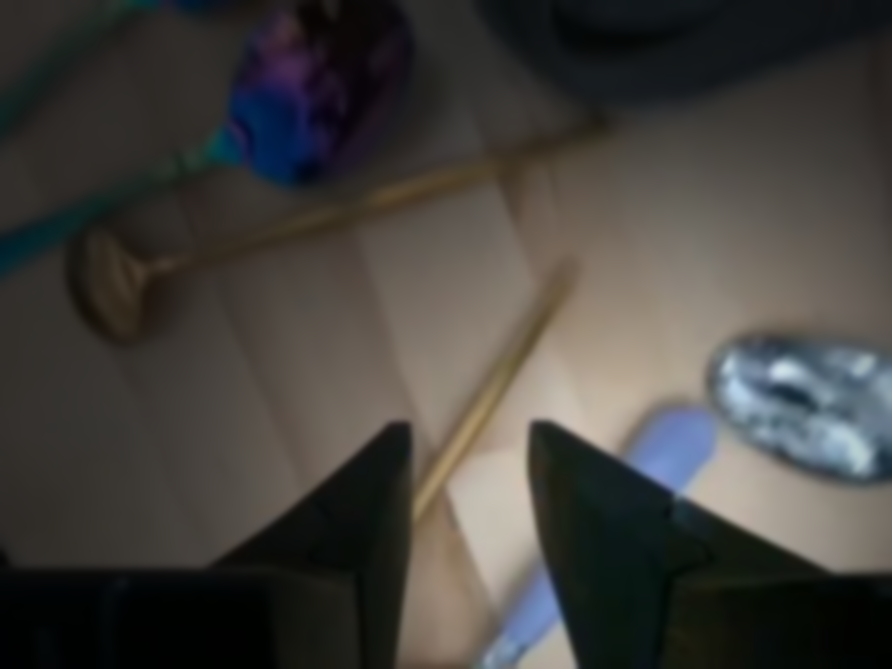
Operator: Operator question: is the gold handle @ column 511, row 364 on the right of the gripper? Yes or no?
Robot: yes
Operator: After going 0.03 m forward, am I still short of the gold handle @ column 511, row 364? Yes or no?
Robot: yes
